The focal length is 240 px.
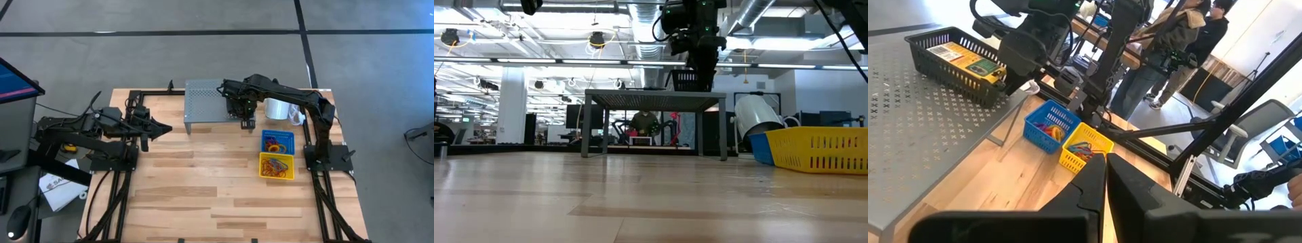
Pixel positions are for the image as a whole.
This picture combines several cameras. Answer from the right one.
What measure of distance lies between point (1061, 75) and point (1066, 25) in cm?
7.6

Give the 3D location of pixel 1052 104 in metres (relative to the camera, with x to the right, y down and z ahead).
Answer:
(-0.096, -0.050, 0.697)

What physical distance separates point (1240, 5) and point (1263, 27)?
56.7cm

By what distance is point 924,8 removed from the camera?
260.8 centimetres

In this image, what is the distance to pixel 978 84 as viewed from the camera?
350 millimetres

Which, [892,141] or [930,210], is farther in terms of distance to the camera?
[930,210]

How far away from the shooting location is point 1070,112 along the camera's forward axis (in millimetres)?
764

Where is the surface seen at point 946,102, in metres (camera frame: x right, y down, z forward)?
(-0.205, -0.029, 0.347)

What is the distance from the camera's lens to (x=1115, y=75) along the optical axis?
0.696m

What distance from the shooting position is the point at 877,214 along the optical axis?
20.7 centimetres

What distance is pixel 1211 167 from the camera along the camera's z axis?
3.131 m

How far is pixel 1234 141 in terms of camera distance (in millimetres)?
2214

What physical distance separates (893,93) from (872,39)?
84.98 inches

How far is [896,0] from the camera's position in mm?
2451

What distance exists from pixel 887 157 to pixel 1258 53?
5.431 meters

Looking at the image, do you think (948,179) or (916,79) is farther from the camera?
(948,179)

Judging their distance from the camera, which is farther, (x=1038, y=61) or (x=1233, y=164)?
(x=1233, y=164)
